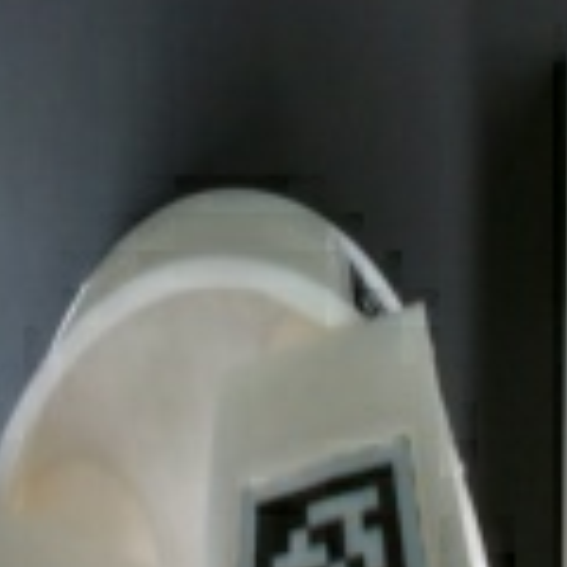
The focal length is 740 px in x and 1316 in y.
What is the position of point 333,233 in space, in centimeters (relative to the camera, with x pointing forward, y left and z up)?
(15.1, -1.0, 0.6)

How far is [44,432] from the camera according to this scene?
139 mm

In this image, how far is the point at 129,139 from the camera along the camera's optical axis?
0.501 ft

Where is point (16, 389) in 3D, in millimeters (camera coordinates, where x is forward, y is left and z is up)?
(162, 58, -13)

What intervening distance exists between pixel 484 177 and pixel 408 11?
25 millimetres

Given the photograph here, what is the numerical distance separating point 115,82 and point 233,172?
0.084 feet

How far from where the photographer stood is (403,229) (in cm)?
15.5

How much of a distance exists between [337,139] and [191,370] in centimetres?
4.0

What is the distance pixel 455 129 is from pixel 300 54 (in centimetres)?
3.3

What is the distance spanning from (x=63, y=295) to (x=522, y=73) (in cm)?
9.8

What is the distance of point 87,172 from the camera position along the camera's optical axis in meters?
0.154

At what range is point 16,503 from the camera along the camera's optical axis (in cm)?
13.8

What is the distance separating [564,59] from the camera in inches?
5.86

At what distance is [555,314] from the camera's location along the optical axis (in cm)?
15.8

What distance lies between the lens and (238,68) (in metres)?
0.150

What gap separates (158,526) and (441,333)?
0.063 metres

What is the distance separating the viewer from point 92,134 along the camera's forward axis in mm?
153

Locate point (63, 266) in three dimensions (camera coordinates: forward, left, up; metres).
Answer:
(0.157, 0.046, 0.002)
